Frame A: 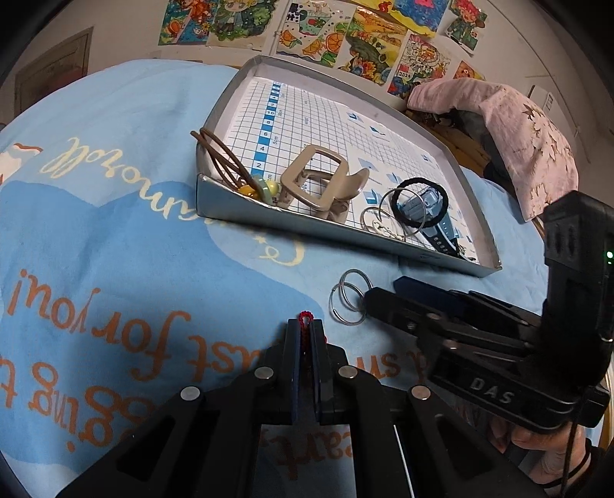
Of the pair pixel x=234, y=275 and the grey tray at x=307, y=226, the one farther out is the grey tray at x=307, y=226.
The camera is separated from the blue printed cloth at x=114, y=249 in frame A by 93 mm.
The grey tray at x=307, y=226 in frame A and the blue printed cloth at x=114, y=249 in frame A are 115 mm apart.
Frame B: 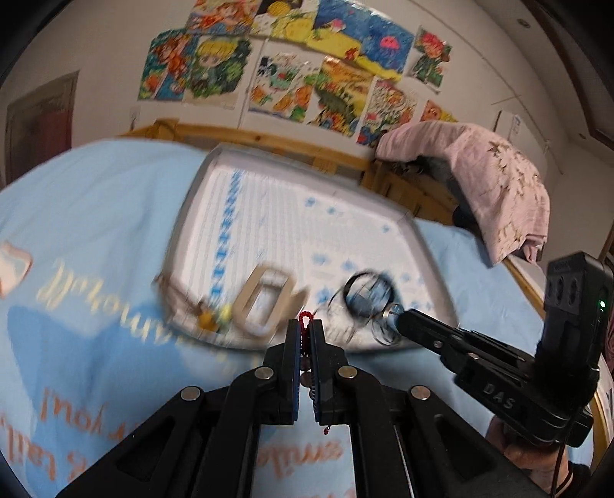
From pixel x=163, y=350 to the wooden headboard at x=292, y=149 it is 1026 mm.
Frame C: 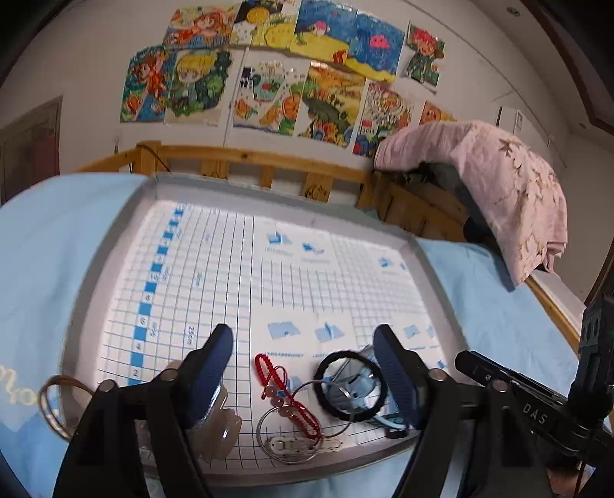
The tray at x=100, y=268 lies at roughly 130 mm from the camera.
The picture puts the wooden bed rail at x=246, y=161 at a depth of 883 mm.
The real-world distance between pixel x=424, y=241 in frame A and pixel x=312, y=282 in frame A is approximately 144 mm.
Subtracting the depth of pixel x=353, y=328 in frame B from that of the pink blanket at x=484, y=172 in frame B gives 246 mm.
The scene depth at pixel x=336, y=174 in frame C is 990 mm.
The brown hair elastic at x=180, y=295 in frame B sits 166 mm from the camera.
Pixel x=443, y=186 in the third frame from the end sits 307 mm from the camera.
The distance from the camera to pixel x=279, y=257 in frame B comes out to 246 mm.
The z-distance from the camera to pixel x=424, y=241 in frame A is 217 mm.
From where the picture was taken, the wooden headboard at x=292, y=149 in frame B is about 980 mm away.
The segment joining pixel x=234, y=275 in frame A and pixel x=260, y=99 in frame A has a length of 209 mm.
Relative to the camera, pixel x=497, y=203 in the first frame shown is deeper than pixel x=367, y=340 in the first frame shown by 238 mm.
